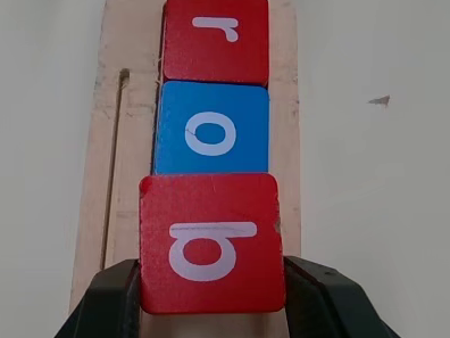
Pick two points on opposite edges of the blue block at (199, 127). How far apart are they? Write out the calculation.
Actual span ≈ 3.1 cm
Opposite edges: (158, 127), (268, 127)
Span in pixels = 268 − 158 = 110 px
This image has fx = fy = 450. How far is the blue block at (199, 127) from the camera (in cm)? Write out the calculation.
Distance = focal length × actual span / span in pixels = 450 × 3.1 / 110 = 12.7 cm
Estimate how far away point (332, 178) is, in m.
0.138
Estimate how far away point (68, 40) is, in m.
0.149
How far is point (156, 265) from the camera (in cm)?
9.5
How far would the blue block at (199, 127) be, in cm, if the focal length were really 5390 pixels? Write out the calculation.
Distance = focal length × actual span / span in pixels = 5390 × 3.1 / 110 = 151.9 cm
